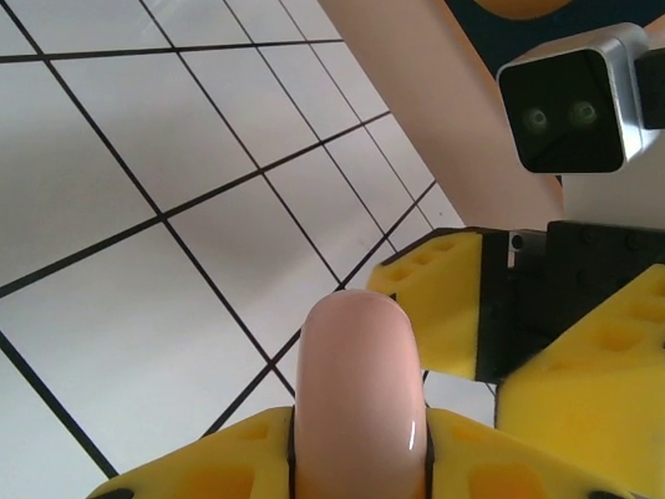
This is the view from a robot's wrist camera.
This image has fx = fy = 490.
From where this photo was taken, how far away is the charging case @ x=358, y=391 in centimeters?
6.8
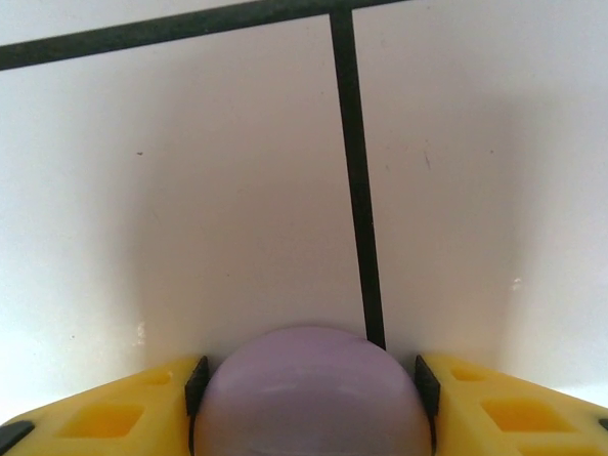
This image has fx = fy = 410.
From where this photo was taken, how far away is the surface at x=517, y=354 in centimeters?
9.0
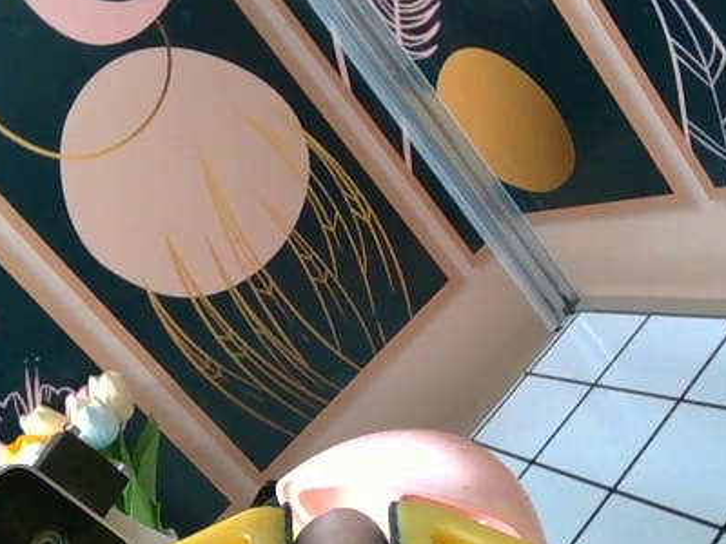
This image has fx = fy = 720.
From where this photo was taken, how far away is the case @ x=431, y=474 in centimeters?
10.8
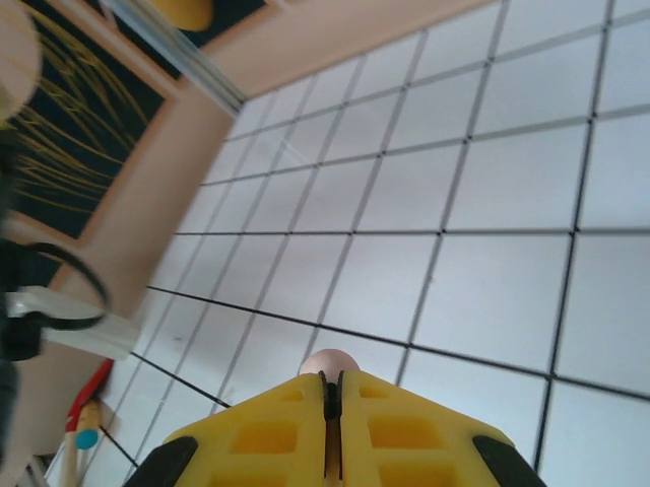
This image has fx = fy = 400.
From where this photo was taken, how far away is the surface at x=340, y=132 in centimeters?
51.8
